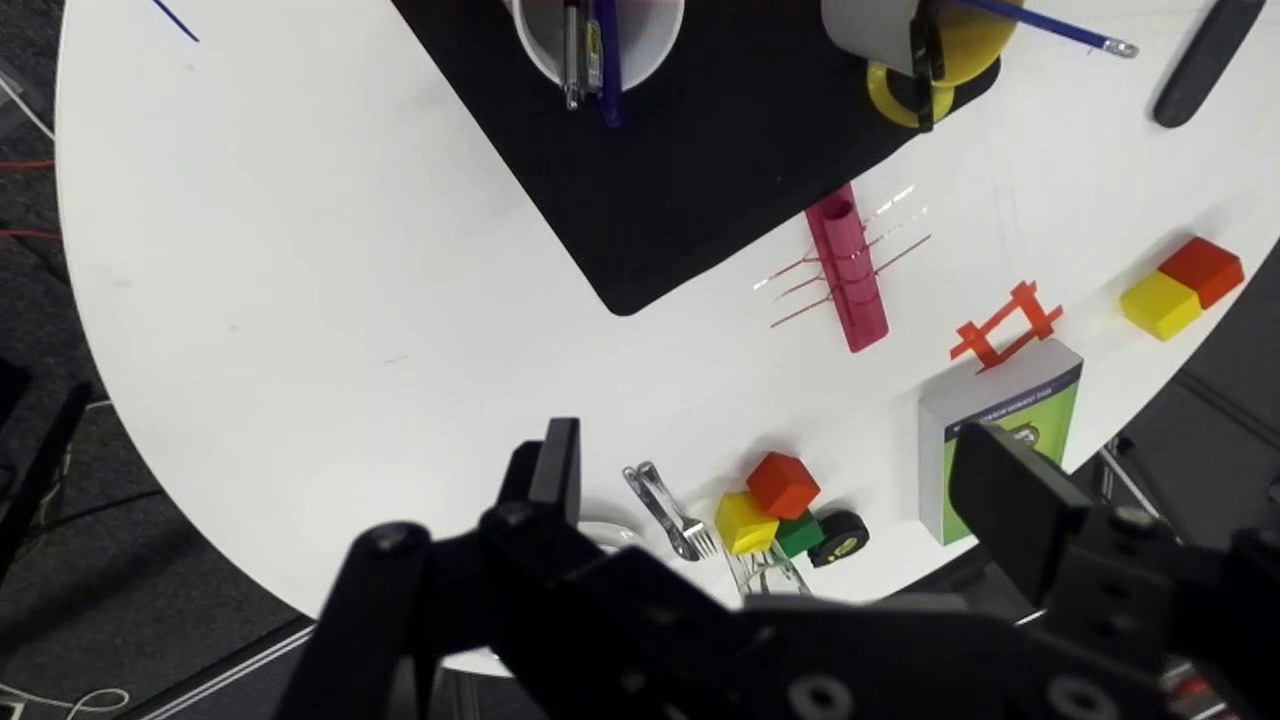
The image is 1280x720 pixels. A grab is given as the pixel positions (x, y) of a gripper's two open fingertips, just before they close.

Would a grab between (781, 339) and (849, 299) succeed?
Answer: No

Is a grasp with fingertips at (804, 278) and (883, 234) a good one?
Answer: Yes

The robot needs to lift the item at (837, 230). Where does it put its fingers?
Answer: [[825, 294], [875, 264]]

